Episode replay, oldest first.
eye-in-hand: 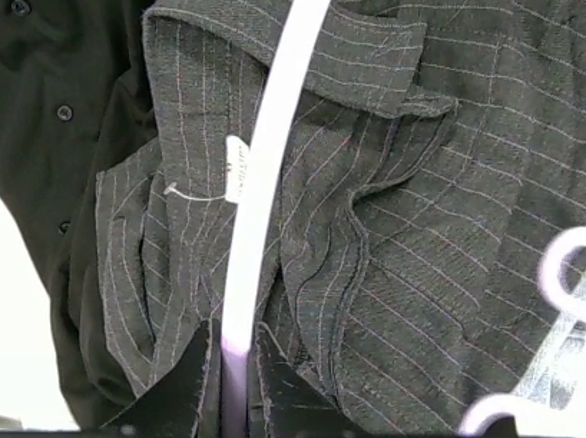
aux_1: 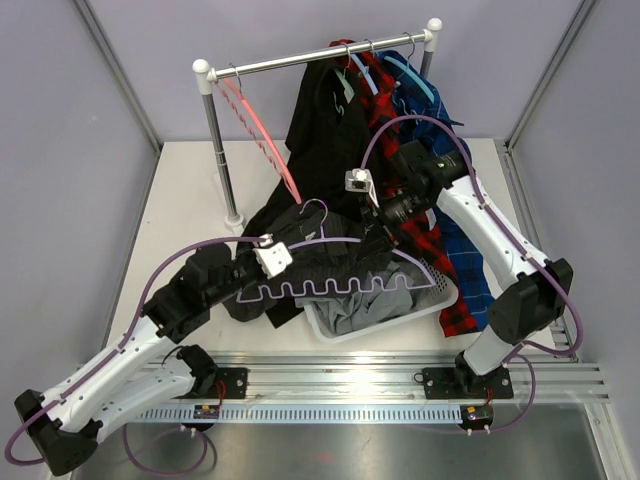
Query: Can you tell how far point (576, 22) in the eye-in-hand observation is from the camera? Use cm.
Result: 23.1 cm or so.
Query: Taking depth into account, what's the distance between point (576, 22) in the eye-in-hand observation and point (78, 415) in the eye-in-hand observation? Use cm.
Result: 36.1 cm
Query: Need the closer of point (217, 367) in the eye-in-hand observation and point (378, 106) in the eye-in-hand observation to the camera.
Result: Point (217, 367) in the eye-in-hand observation is the nearer one.
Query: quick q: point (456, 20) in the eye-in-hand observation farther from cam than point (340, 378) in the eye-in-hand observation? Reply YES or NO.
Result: YES.
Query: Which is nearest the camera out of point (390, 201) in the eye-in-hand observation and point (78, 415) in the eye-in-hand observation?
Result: Point (390, 201) in the eye-in-hand observation is nearer the lens.
